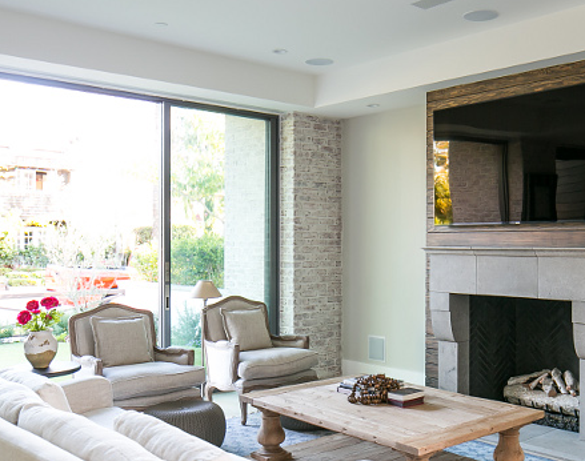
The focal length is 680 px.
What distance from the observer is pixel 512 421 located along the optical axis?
11.4ft

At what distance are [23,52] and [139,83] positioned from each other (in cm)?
97

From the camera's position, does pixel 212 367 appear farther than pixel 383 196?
No

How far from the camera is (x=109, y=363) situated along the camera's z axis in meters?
4.88

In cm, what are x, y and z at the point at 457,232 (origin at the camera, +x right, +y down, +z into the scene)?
(136, 2, 550)

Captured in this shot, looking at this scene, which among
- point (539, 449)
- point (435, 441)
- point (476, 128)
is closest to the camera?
point (435, 441)

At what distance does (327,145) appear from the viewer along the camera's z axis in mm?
7014

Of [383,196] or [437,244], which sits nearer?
[437,244]

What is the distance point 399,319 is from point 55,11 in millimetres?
3936

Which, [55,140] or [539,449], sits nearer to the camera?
[539,449]

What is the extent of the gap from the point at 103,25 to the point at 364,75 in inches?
87.7

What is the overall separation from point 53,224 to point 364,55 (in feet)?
9.51

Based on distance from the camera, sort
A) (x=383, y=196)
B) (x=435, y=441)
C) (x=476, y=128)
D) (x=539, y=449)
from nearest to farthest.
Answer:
1. (x=435, y=441)
2. (x=539, y=449)
3. (x=476, y=128)
4. (x=383, y=196)

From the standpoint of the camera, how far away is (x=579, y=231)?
15.2ft

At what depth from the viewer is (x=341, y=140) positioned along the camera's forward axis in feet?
23.4

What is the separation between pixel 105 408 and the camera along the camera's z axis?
147 inches

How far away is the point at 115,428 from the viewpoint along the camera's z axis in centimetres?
242

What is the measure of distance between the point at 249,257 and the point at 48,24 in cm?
274

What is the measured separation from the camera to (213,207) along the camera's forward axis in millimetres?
6439

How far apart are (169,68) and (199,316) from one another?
222cm

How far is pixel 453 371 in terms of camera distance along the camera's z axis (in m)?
5.28

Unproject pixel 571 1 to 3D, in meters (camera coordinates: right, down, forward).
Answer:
(1.85, -1.52, 4.44)

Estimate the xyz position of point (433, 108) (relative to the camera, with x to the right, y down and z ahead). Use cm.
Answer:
(119, -103, 569)
